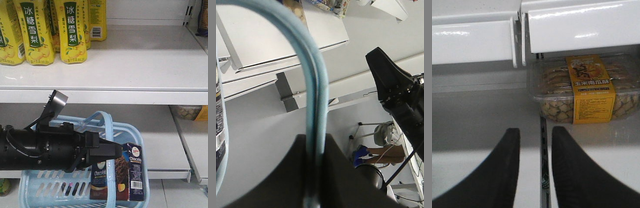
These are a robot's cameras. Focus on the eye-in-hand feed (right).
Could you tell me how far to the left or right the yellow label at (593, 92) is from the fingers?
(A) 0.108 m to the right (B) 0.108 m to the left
(A) 0.108 m to the right

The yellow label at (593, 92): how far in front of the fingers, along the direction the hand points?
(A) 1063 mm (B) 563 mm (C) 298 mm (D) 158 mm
(C) 298 mm

